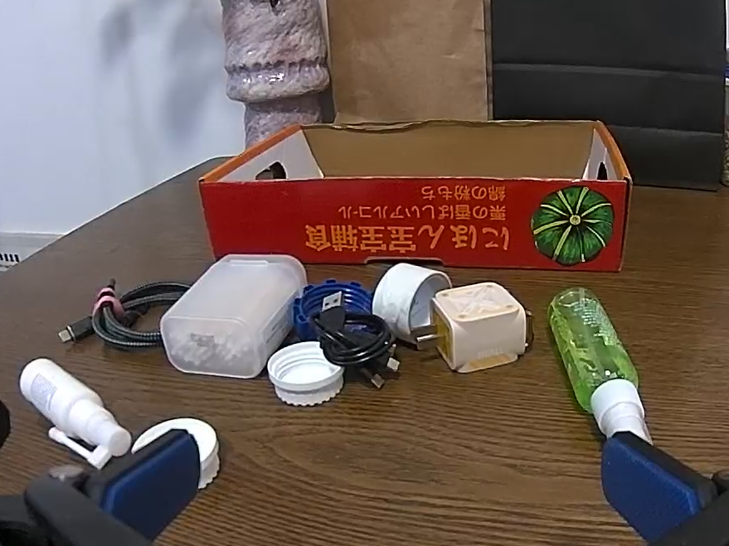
Between the white cap at (x=302, y=378) and the frosted plastic case at (x=233, y=318), the tinier object in reality is the white cap.
from the camera's view, the frosted plastic case at (x=233, y=318) is, relative to the red cardboard box at (x=464, y=195), on the left.
Left/right direction to push the white cap at (x=302, y=378) to the red cardboard box at (x=464, y=195): right.
